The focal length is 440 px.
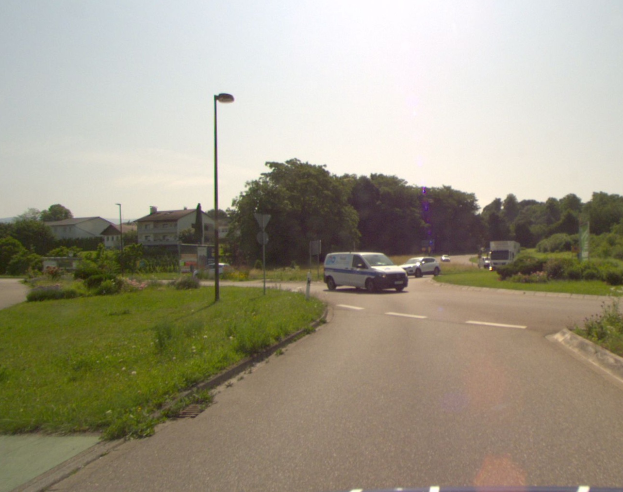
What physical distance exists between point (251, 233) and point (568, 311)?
75.5 m

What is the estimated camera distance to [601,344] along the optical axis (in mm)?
6471

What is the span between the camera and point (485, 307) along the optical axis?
1309 centimetres

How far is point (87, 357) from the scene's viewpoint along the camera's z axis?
1003 centimetres

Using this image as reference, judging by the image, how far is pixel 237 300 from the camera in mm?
19841

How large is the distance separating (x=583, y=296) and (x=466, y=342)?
9488 mm

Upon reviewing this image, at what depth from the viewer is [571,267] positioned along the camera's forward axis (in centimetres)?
1959

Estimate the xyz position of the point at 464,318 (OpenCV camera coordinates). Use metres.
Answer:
(4.12, 1.93, 11.15)

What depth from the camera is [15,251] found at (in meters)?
79.6

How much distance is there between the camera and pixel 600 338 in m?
6.44

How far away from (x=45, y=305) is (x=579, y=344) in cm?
1995

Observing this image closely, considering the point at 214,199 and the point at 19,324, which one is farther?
the point at 214,199

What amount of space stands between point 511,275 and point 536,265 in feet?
4.87

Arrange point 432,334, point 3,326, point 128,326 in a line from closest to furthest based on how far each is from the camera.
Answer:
point 432,334, point 128,326, point 3,326

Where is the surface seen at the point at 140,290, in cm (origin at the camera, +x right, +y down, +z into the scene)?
(-771, 225, 2471)

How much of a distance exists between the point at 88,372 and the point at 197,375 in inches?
81.6

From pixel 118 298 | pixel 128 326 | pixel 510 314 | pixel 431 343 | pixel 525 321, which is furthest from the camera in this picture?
pixel 118 298

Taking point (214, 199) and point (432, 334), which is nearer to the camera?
point (432, 334)

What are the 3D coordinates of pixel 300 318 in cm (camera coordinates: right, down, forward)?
(-10, 172, 1081)

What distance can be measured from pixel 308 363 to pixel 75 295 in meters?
18.0

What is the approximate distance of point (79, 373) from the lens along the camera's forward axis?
752 centimetres

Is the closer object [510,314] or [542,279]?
[510,314]

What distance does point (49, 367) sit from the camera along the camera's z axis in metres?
8.91
